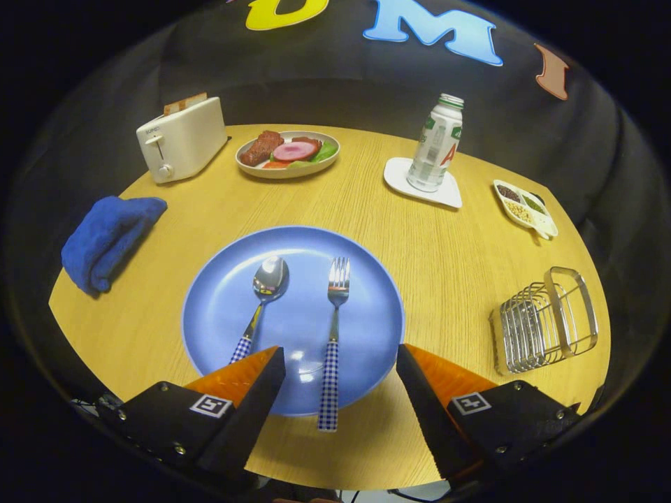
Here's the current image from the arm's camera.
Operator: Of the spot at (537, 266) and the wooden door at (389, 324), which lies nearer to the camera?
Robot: Not in frame.
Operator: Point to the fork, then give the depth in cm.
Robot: (333, 335), 18.7 cm
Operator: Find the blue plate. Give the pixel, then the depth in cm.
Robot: (212, 307), 19.2 cm
